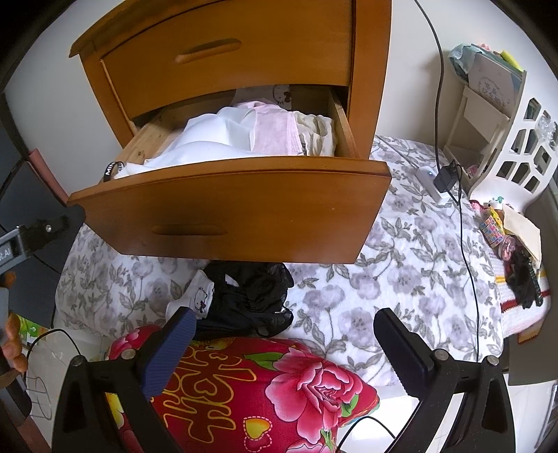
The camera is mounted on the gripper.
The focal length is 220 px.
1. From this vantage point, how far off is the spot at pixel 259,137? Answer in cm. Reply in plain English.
The spot at pixel 259,137 appears at a camera distance of 26.1 centimeters.
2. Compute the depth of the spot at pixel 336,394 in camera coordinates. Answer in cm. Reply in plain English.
The camera is separated from the spot at pixel 336,394 by 22.5 centimeters.
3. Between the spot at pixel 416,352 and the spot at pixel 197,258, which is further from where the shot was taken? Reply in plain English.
Looking at the spot at pixel 197,258 and the spot at pixel 416,352, the one further back is the spot at pixel 197,258.
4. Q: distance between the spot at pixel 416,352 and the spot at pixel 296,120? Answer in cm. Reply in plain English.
The segment joining the spot at pixel 416,352 and the spot at pixel 296,120 has a length of 30.4 centimeters.
